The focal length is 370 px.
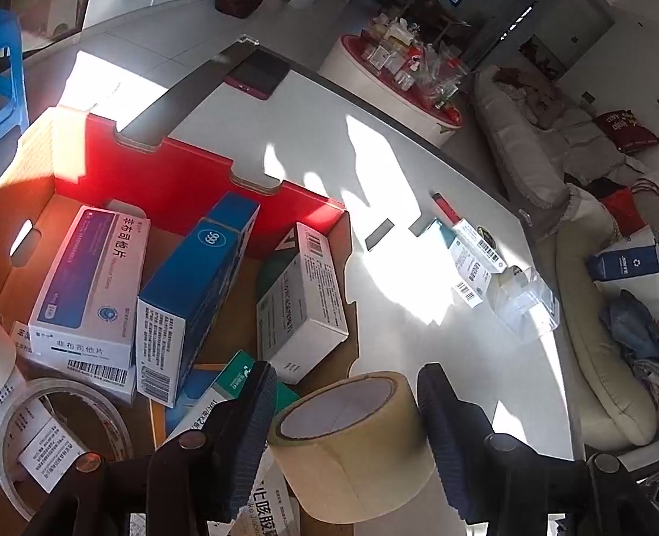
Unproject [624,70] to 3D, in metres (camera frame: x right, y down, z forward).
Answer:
(2.989, -2.058, 2.370)

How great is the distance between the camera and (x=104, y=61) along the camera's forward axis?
1.151m

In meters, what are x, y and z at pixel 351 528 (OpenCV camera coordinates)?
(0.010, 0.137, 0.156)

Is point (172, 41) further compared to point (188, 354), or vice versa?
point (172, 41)

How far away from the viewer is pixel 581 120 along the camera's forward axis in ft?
8.271

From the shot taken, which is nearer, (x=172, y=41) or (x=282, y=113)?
(x=282, y=113)

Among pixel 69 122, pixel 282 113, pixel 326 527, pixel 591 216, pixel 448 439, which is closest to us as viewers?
pixel 448 439

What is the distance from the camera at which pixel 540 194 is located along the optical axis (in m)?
1.735

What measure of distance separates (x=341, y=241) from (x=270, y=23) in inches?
106.16

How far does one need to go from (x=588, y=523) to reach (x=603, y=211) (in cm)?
193.1

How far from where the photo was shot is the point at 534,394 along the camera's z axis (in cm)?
43.0

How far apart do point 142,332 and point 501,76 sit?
407.3 cm

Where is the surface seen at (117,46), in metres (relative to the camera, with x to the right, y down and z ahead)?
(-1.000, -1.032, 1.250)

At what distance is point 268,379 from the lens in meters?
0.110

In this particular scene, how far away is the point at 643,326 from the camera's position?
852 mm

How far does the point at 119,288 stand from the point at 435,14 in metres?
6.196

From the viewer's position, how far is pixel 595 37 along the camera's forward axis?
10.182 ft

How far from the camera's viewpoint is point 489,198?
0.720 metres

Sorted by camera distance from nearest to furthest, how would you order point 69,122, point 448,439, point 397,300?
point 448,439
point 69,122
point 397,300

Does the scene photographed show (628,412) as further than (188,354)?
Yes

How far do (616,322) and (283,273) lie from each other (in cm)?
119.6

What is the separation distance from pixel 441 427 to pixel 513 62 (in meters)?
5.570

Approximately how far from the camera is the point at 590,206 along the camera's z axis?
55.73 inches
